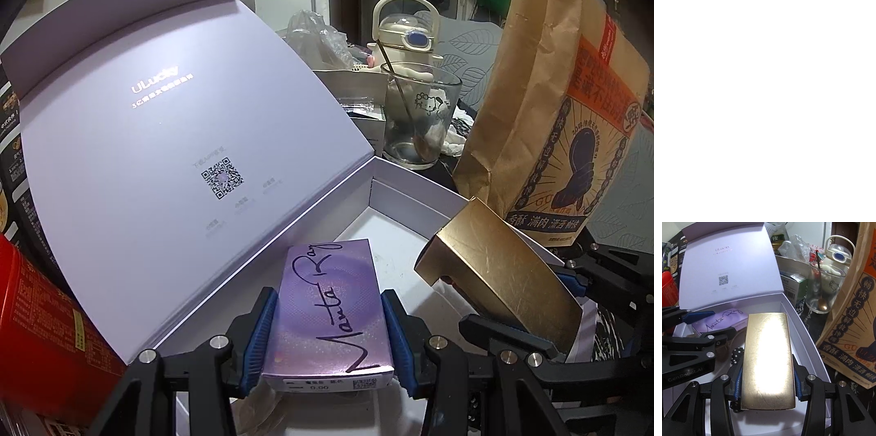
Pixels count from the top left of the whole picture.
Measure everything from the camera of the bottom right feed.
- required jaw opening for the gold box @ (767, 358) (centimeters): 4.3
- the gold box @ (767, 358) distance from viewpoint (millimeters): 92
